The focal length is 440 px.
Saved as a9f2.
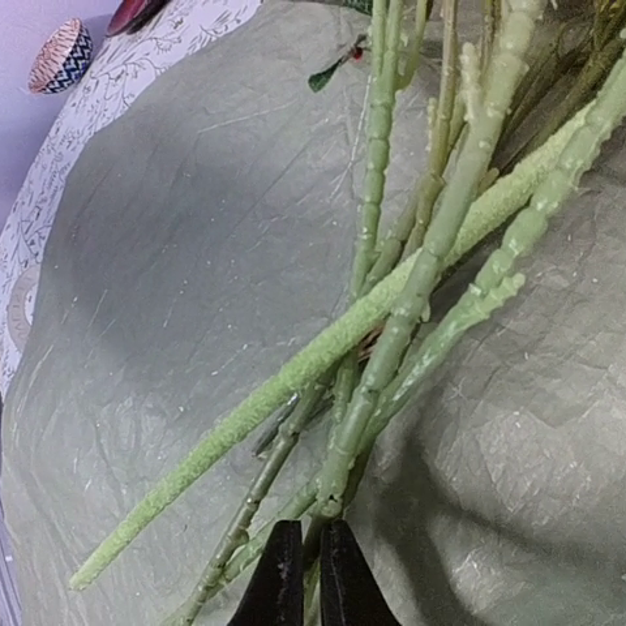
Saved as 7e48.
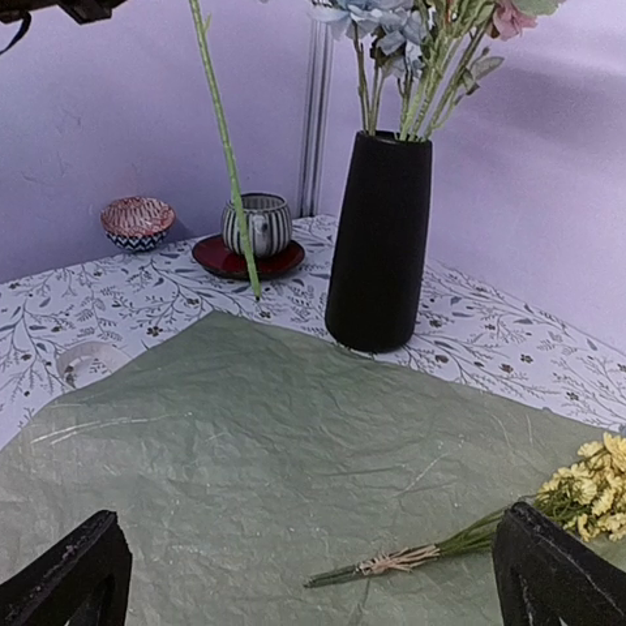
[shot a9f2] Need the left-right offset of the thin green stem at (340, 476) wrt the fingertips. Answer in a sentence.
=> Laterally, the thin green stem at (340, 476) lies away from the gripper tips by 6 mm right.
